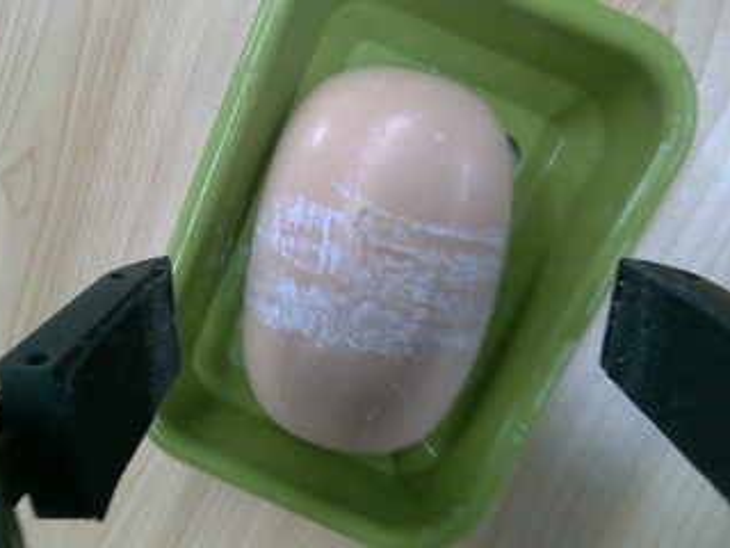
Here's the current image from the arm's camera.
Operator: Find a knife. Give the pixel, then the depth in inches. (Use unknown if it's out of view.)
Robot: unknown
Operator: Give a pixel on the green soap dish, and its distance along the optical axis in inches. (Use unknown if it's out of view.)
Robot: (644,103), 4.2 inches
Operator: Does the photo show a peach-coloured soap bar?
Robot: yes
